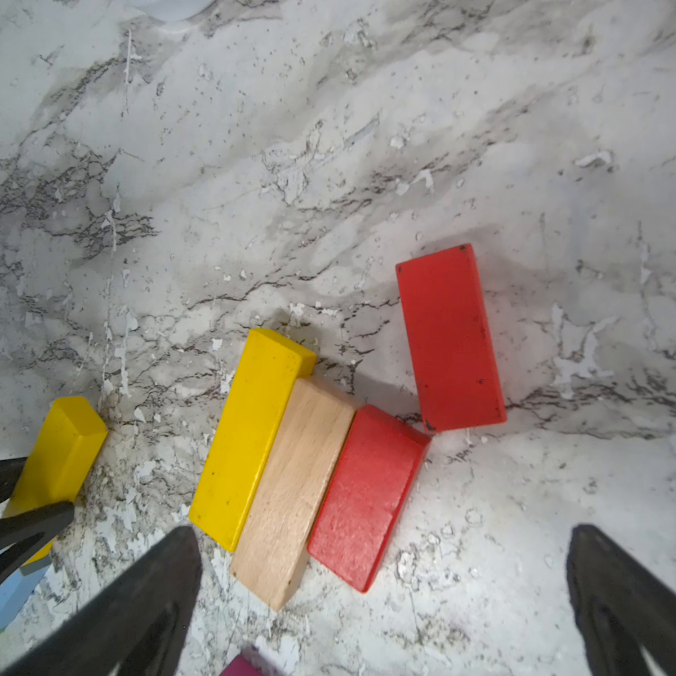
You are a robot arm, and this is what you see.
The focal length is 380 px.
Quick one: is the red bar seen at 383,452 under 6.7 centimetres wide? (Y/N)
Y
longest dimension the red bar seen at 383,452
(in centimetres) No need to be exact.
6 centimetres
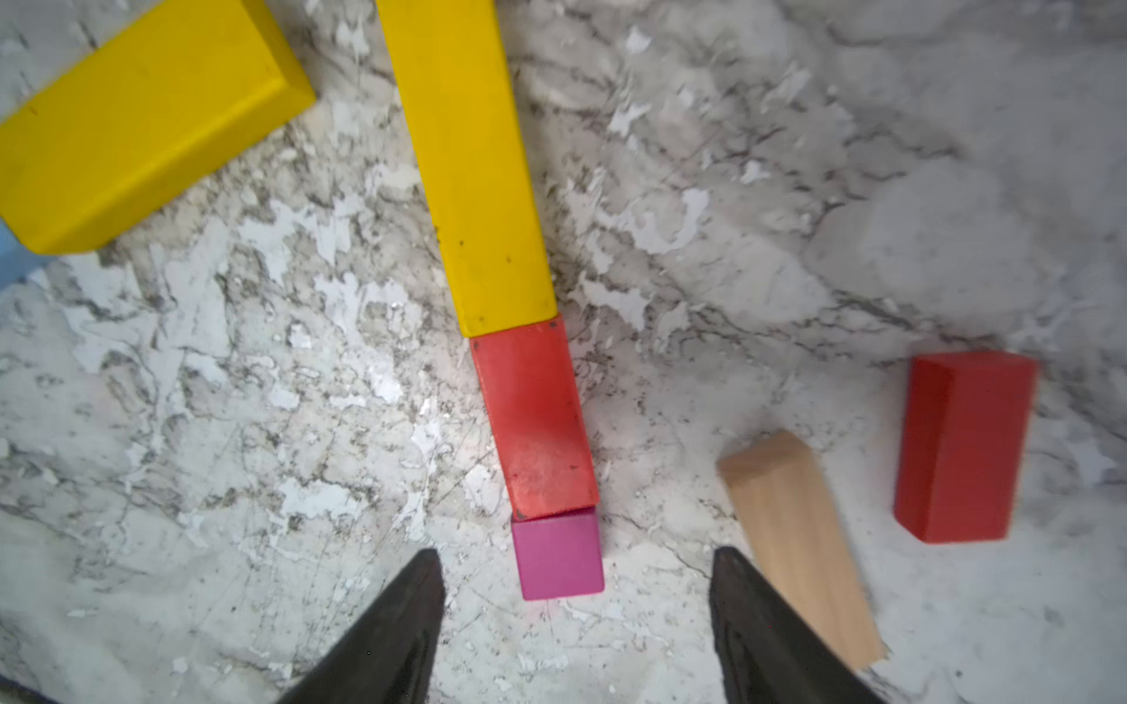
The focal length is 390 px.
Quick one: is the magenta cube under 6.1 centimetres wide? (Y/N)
Y
